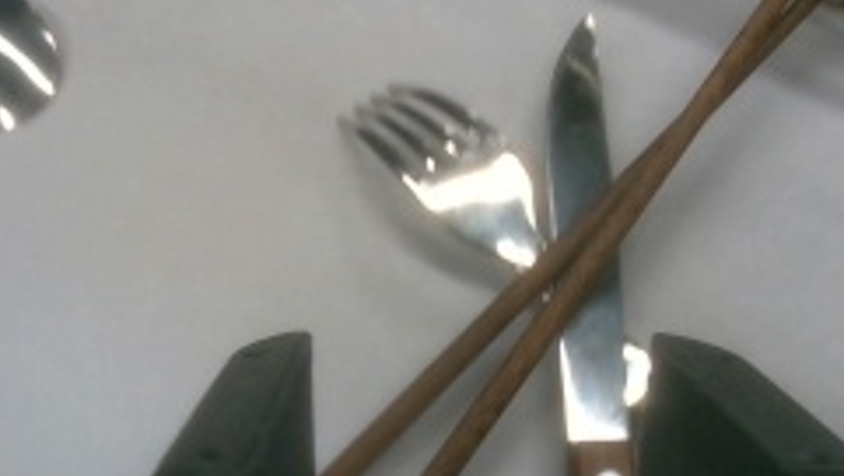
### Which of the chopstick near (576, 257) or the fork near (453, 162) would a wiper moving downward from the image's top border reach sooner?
The fork

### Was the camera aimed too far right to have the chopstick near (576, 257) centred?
No

